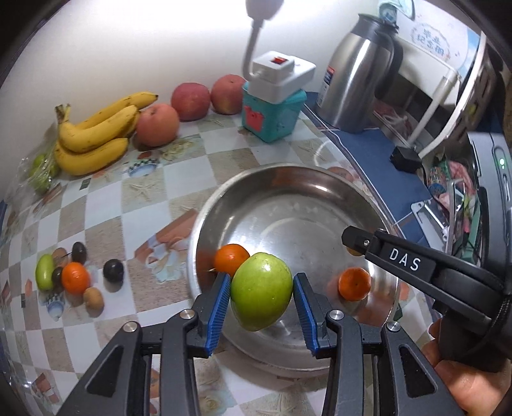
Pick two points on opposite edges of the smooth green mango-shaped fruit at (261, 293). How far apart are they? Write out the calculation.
Physical span ≈ 3.7 cm
Opposite edges: (232, 279), (287, 306)
Apparent span = √((287 − 232)² + (306 − 279)²) = 61 px
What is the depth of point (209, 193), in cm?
23.8
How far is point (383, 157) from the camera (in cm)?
33.6
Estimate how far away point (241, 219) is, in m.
0.22
